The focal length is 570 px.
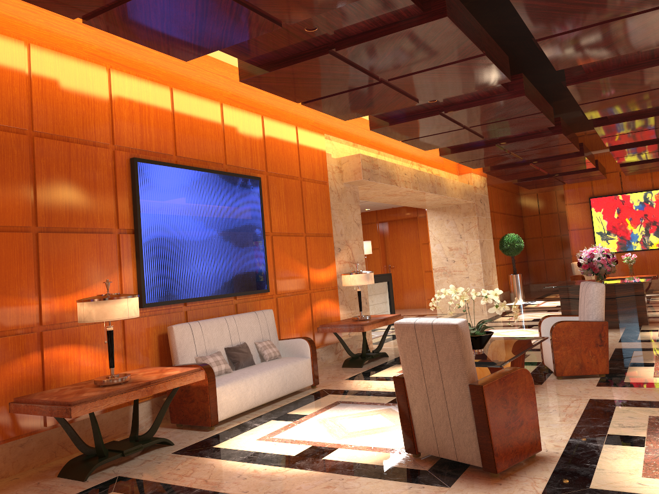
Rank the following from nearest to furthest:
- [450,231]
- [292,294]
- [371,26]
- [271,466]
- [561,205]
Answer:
[271,466]
[371,26]
[292,294]
[450,231]
[561,205]

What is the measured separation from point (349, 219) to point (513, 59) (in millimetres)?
3463

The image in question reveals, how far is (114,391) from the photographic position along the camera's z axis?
410 centimetres

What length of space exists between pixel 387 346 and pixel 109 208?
5617mm

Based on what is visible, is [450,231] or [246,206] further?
[450,231]

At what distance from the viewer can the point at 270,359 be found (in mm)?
6267

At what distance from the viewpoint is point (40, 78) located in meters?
4.83

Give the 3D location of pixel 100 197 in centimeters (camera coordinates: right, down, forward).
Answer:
(-209, -25, 519)

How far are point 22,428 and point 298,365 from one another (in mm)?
2781

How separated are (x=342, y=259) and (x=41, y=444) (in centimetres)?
523

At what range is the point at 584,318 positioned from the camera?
241 inches

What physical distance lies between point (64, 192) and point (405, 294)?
1325 cm

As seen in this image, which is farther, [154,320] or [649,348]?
[649,348]

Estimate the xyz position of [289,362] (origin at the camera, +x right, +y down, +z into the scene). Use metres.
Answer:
(-0.43, 1.51, 6.22)

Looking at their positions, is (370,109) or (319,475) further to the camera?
(370,109)

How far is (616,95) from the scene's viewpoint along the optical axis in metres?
7.44

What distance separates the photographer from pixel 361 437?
14.8ft

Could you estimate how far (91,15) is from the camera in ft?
13.5

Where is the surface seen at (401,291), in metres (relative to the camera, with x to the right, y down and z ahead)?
(2.16, 2.03, 17.17)

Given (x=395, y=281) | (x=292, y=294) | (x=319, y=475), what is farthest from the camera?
(x=395, y=281)

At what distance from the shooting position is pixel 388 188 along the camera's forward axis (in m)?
10.4

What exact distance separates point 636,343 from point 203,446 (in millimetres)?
6000

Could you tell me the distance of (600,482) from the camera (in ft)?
10.7
